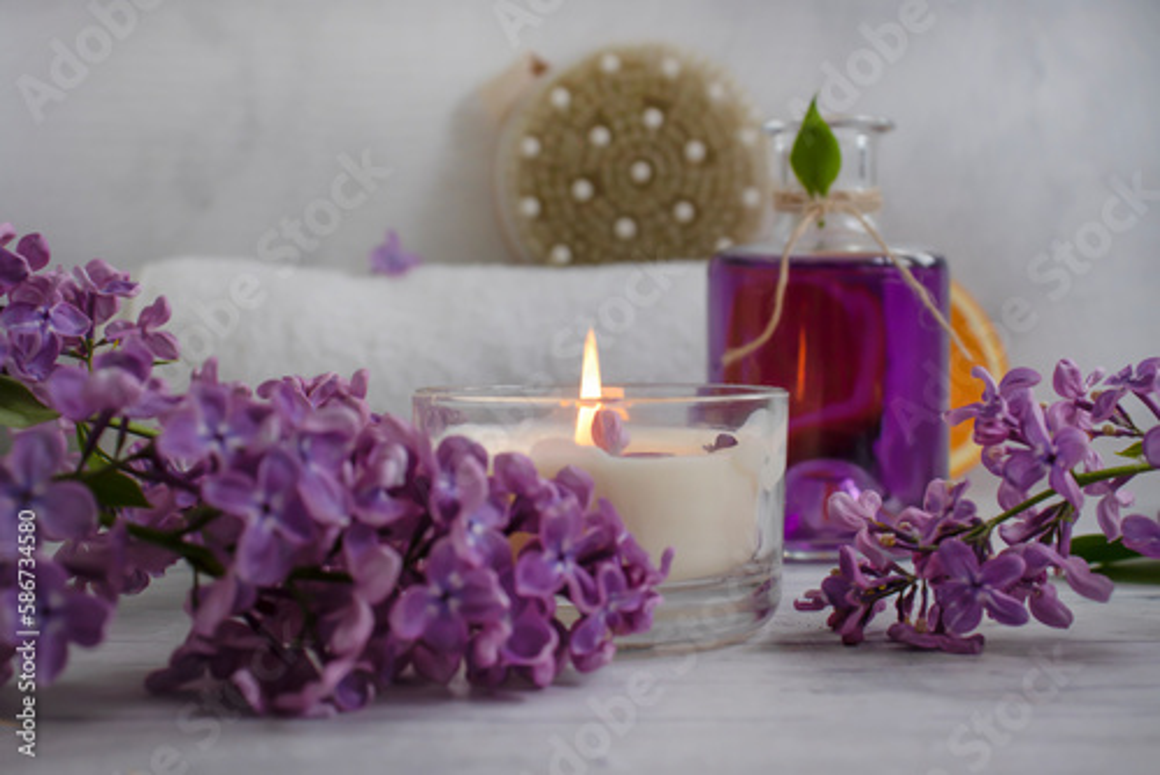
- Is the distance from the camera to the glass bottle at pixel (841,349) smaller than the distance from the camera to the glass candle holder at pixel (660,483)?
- no
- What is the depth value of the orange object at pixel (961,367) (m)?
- 0.669 m
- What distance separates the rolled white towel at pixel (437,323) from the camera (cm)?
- 68.8 cm
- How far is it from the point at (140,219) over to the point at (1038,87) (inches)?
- 16.6 in
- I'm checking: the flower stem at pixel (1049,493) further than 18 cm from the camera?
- yes
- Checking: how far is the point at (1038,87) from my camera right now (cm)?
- 80.7 cm
